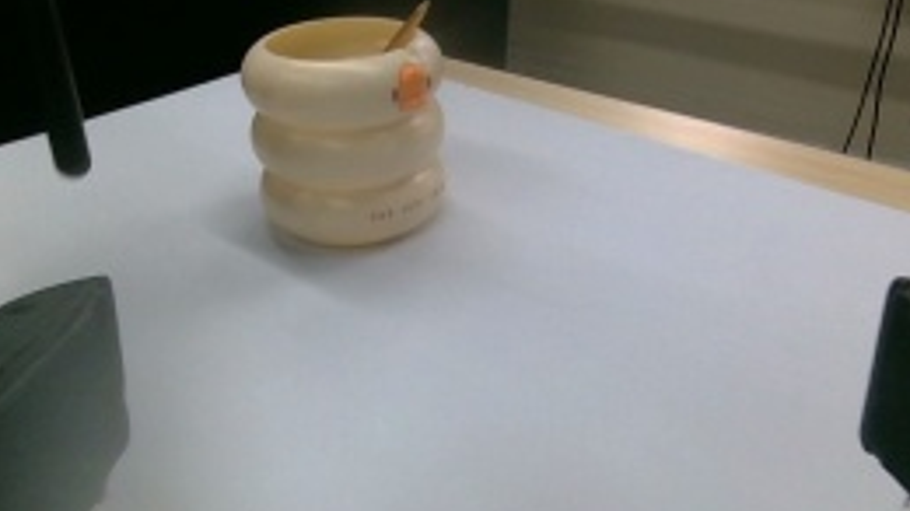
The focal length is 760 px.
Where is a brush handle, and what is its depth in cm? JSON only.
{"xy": [47, 26], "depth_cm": 23.3}
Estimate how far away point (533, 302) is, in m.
0.351
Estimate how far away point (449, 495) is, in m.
0.258
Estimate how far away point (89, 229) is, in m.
0.433
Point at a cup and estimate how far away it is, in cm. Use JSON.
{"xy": [351, 138], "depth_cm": 36.7}
